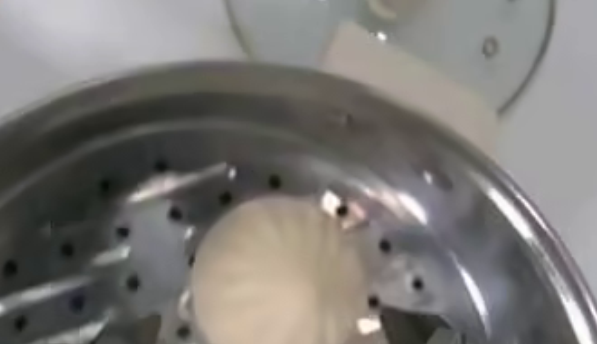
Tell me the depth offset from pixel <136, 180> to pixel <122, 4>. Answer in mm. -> approximately 154 millimetres
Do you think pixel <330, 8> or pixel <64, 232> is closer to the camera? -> pixel <64, 232>
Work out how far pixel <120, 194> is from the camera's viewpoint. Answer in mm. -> approximately 263 millimetres
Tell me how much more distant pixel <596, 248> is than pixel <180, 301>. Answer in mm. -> approximately 235 millimetres
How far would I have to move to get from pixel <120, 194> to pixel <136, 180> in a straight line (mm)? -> approximately 10 millimetres
